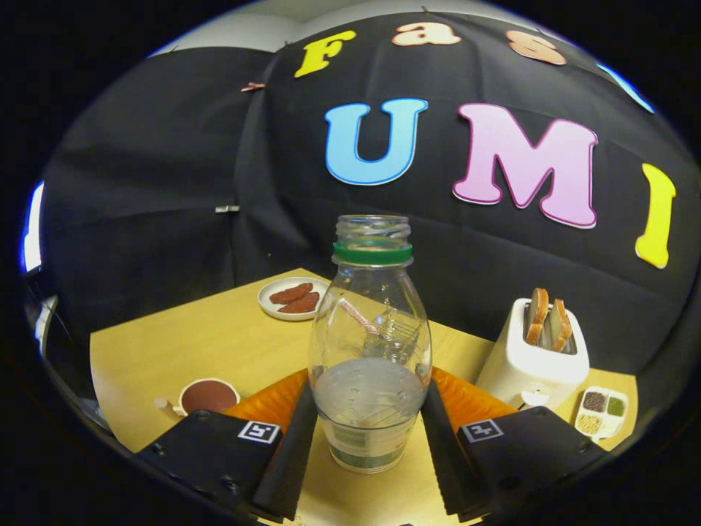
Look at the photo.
### From the camera, how far is the striped straw at (357, 315)?
around 9.2 centimetres

### What's the depth of the bottle at (369, 351) in this frame?
around 8.9 centimetres

### Under 13 centimetres from the camera, the white toaster at (535, 358)?
no

### Tell me the distance from the camera to the white plate at (291, 298).
around 59.0 centimetres

### Is the spot at pixel (326, 337) farther from the camera than the spot at pixel (347, 139), or is it the other way around?
the spot at pixel (347, 139)

### What is the distance between the bottle at (369, 351) and the striped straw at (357, 315), measured point to point?
around 1.7 centimetres

### What's the range from the camera to the spot at pixel (423, 396)?
around 9.5 centimetres

### How much distance separates the camera from the spot at pixel (331, 128)?
around 66.4 centimetres

